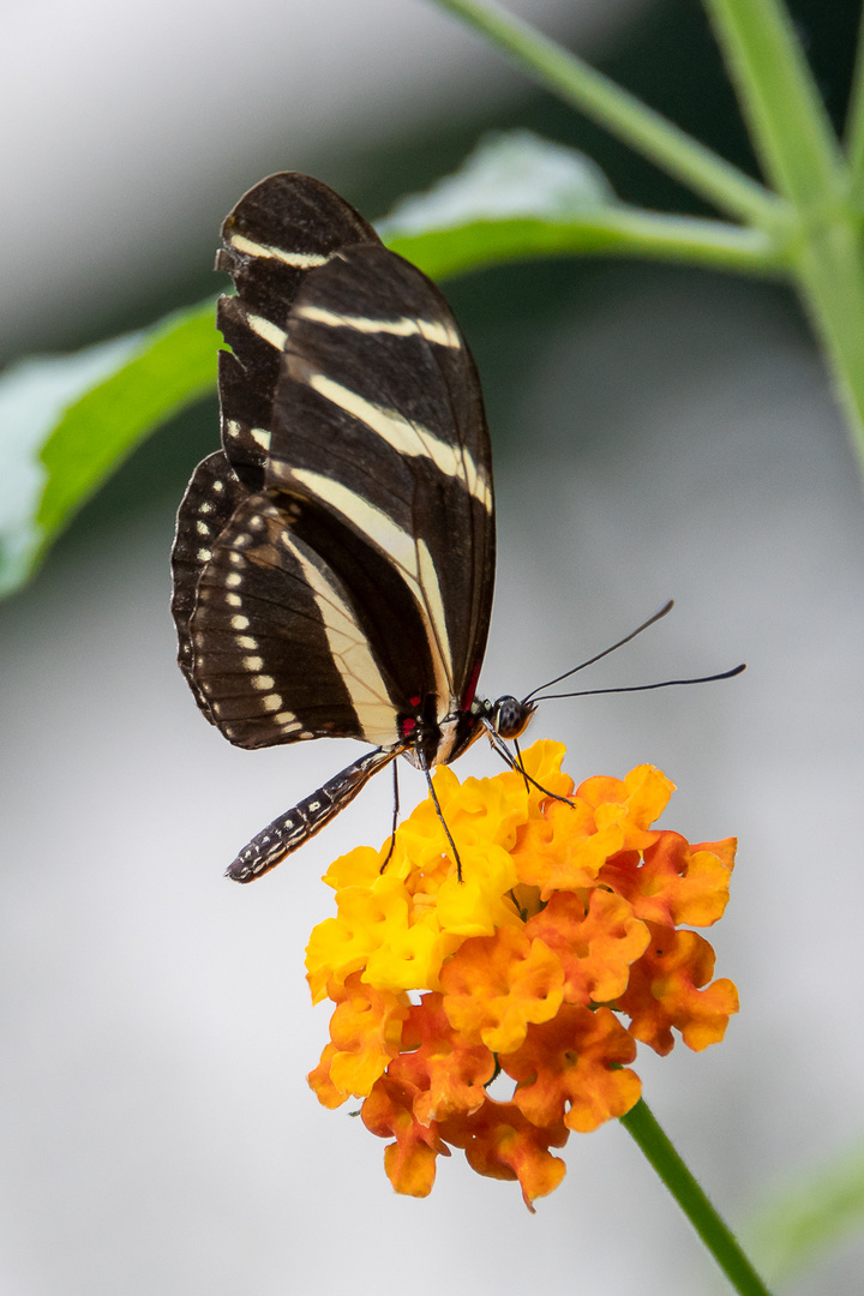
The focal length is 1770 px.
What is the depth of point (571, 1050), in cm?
12.5
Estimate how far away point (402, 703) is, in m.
0.16
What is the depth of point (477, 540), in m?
0.15
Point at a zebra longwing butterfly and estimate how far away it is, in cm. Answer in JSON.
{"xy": [339, 511], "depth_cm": 15.3}
